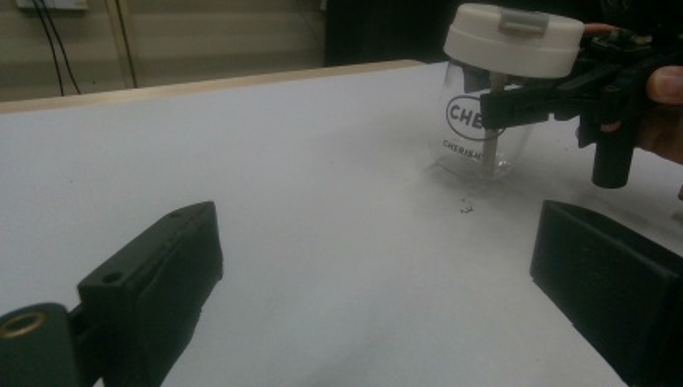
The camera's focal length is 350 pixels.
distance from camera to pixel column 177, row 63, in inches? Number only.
55.3
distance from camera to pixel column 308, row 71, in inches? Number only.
23.0
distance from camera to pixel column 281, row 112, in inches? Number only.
14.8
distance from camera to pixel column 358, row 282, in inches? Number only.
7.6
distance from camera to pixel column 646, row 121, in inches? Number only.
9.7
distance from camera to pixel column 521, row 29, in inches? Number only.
8.0
